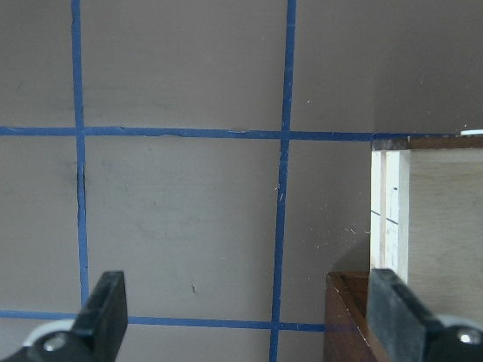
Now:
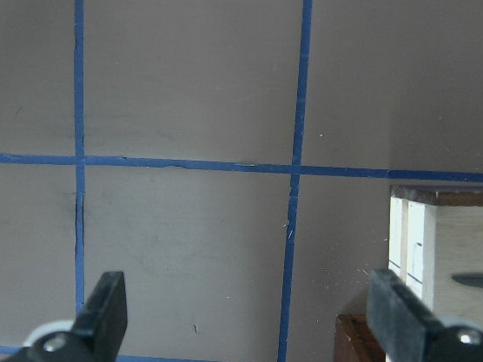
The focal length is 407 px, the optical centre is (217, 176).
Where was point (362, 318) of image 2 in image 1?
[351, 274]
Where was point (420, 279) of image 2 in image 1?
[396, 220]
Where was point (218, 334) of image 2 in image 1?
[215, 294]
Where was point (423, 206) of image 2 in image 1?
[398, 152]
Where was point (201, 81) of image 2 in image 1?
[194, 52]
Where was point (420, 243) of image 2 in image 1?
[396, 187]
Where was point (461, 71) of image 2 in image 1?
[440, 37]
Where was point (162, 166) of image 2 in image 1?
[159, 134]
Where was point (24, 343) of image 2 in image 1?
[32, 307]
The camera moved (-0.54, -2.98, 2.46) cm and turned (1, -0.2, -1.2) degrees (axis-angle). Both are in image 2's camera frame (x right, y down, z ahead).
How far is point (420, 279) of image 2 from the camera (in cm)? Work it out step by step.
Same point in image 1: (396, 220)
Lens distortion: small
Corrected for the turn = (396, 220) rotated by (-1, 0.2, 1.2) degrees = (397, 231)
Shift in y = 231 - 279 = -48 px
Pixels from centre = 231 - 176 = 55 px
Depth = (focal length · move down - pixels from centre · move ahead) / shift = (407 · (-2.98) - 55 · 2.46) / (-48) = (-1212.86 - 135.3) / (-48) = -1348.16 / (-48) = 28.1 cm
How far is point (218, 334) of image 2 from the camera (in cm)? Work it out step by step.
Same point in image 1: (215, 294)
Lens distortion: small
Corrected for the turn = (215, 294) rotated by (-1, 0.2, 1.2) degrees = (214, 302)
Shift in y = 302 - 334 = -32 px
Pixels from centre = 302 - 176 = 126 px
Depth = (focal length · move down - pixels from centre · move ahead) / shift = (407 · (-2.98) - 126 · 2.46) / (-32) = (-1212.86 - 309.96) / (-32) = -1522.82 / (-32) = 47.6 cm
